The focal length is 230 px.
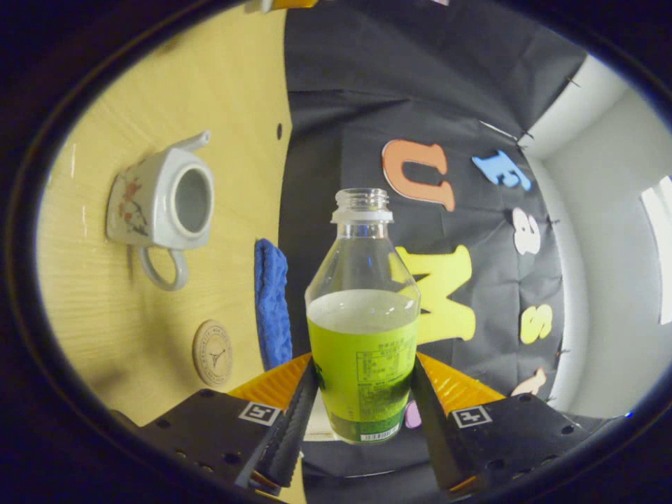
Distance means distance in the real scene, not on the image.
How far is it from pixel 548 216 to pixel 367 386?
146.7cm

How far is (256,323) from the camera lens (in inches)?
16.93

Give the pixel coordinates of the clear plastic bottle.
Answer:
(362, 315)

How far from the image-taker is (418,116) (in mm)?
832

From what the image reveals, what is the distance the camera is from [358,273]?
0.334ft

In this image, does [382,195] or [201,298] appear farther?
[201,298]

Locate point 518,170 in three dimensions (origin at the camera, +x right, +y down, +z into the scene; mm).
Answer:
(1033, -564, 896)

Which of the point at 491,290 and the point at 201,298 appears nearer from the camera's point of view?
the point at 201,298

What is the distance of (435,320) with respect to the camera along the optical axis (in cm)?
64.1

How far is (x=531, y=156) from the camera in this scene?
3.324ft

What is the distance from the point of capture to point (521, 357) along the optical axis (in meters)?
0.627

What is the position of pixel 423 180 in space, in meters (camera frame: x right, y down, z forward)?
(0.328, -0.317, 0.773)

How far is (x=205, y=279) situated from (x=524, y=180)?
4.897ft

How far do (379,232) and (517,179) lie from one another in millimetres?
1316

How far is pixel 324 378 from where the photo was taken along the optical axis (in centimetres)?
10.7

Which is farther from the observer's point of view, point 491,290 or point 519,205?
point 519,205

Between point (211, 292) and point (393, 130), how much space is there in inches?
36.51

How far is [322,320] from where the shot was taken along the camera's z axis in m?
0.101
